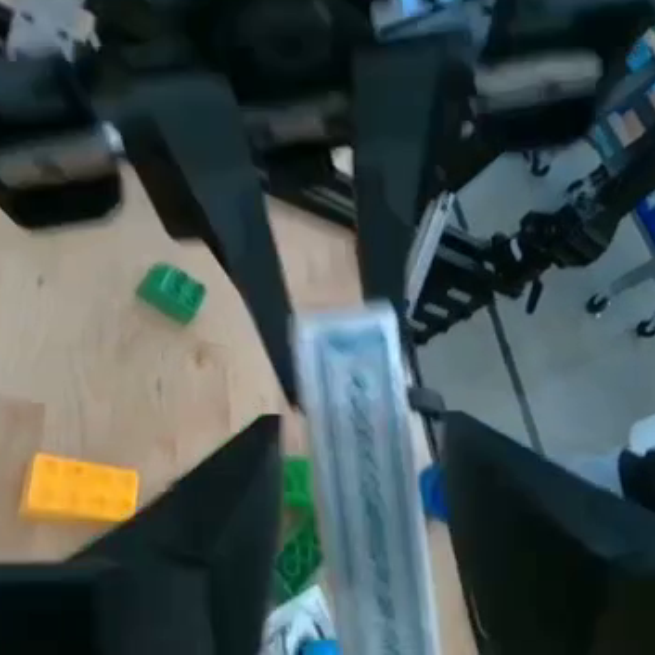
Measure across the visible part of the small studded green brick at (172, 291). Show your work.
Actual span ~ 4.9 cm
Edge pixels: (145, 275), (199, 308)
Apparent span = sqrt((199 - 145)**2 + (308 - 275)**2) = 63 px
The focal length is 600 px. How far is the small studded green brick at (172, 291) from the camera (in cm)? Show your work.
Distance = focal length * actual span / apparent span = 600 * 4.9 / 63 = 46.7 cm
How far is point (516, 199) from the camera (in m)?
3.401
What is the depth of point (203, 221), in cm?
14.0
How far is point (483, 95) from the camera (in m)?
0.172
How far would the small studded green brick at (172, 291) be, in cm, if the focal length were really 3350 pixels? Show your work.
Distance = focal length * actual span / apparent span = 3350 * 4.9 / 63 = 260.6 cm
